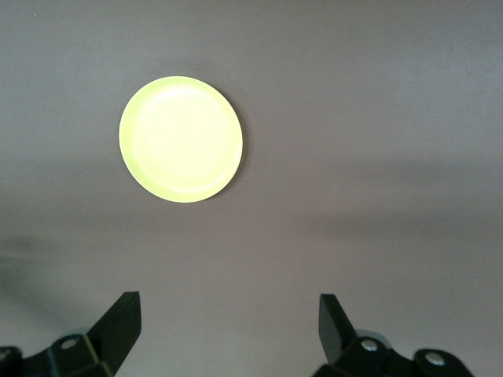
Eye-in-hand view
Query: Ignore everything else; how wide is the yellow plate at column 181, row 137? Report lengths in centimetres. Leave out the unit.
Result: 18.5
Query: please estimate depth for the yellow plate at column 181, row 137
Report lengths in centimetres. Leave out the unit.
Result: 45.8
